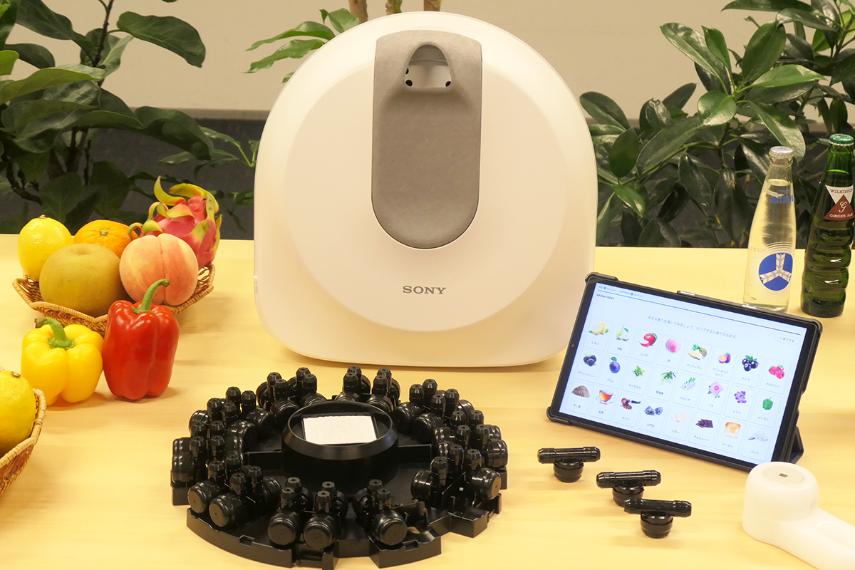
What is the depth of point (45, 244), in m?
1.723
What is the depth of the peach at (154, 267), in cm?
171.9
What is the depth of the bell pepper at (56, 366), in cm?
152.8
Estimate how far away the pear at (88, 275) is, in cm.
169.3
